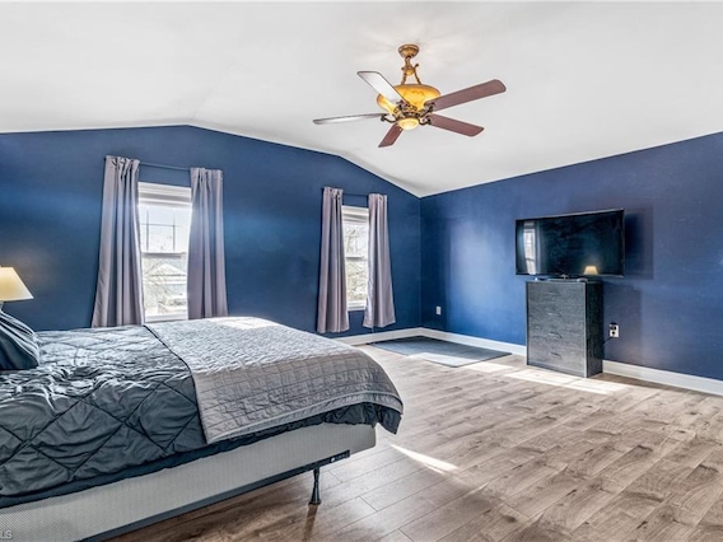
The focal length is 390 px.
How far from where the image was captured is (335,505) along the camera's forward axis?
1.90m

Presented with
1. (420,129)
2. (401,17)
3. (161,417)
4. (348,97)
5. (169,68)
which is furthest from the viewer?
(420,129)

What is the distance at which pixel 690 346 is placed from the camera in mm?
3601

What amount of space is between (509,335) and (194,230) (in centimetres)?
409

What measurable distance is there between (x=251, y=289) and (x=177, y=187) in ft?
4.63

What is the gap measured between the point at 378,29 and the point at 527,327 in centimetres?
349

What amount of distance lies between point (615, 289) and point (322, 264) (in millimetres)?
3412

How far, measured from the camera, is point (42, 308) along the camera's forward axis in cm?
372

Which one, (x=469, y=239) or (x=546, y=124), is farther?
(x=469, y=239)

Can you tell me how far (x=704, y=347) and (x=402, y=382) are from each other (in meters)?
2.76

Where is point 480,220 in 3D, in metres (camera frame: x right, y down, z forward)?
(1.67, -0.71, 5.47)

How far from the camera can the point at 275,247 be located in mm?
4960

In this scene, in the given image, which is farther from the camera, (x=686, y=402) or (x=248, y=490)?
(x=686, y=402)

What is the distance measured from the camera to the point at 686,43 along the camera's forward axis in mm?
2506

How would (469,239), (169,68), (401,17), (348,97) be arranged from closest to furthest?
(401,17), (169,68), (348,97), (469,239)

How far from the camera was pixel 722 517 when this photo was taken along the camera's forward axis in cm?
178

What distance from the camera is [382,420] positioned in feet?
6.80

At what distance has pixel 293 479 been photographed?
7.10 ft

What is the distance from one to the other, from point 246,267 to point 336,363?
10.1ft

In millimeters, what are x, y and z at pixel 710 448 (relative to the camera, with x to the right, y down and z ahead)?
(2184, 1109, 2424)

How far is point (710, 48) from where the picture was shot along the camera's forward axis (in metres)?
2.53

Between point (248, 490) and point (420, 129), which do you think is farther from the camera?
point (420, 129)

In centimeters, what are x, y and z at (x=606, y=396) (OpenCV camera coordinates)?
(216, 110, 342)
